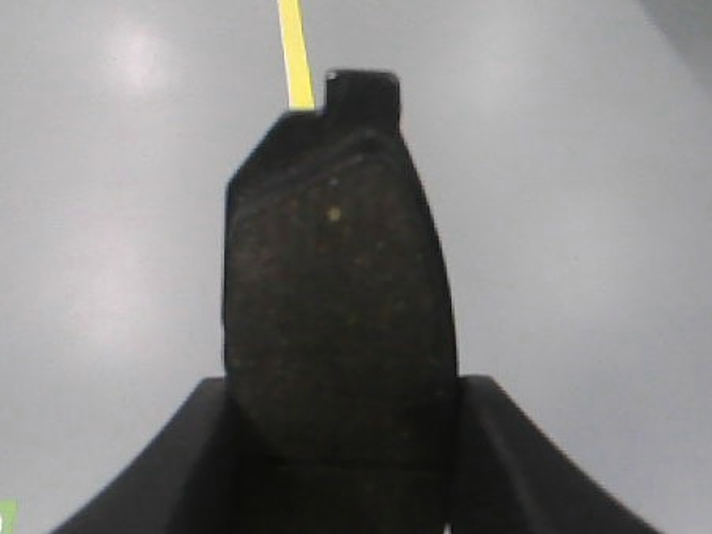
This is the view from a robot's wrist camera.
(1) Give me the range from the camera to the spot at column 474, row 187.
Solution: Around 1.628 m.
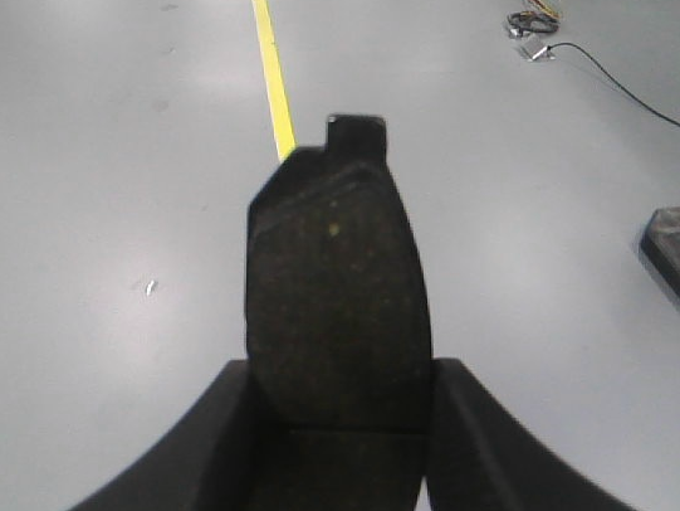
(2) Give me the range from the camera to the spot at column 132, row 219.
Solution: Around 1.548 m.
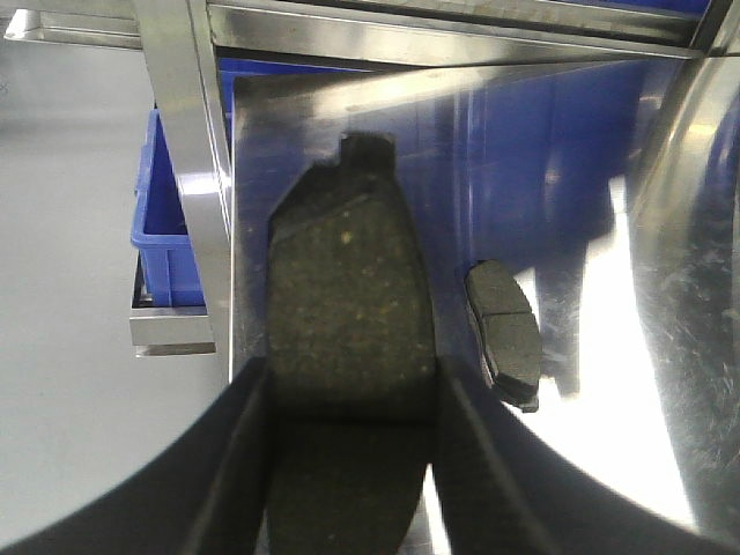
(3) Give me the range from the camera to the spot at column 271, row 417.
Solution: Around 0.111 m.
